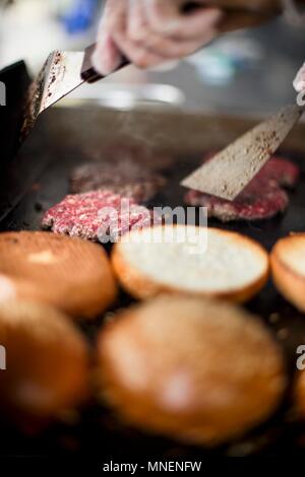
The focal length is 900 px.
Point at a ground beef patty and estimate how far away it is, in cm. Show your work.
Pixel: (98, 216)
Edges: (43, 217), (156, 215)
Size in the image = √((156 − 43)² + (217 − 215)²) = 113 px
Actual size ≈ 10.3 cm
Depth = focal length × actual size / size in the image = 900 × 10.3 / 113 = 82.0 cm
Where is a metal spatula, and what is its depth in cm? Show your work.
Pixel: (58, 82)
Edges: (20, 135), (94, 48)
Size in the image = √((94 − 20)² + (135 − 48)²) = 114 px
Actual size ≈ 9.2 cm
Depth = focal length × actual size / size in the image = 900 × 9.2 / 114 = 72.6 cm
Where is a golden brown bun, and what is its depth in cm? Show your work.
Pixel: (190, 368)
Edges: (99, 352), (284, 385)
Size in the image = √((284 − 99)² + (385 − 352)²) = 188 px
Actual size ≈ 12.4 cm
Depth = focal length × actual size / size in the image = 900 × 12.4 / 188 = 59.4 cm
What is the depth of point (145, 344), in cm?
59.8
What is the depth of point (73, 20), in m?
0.758
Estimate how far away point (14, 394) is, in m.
0.590
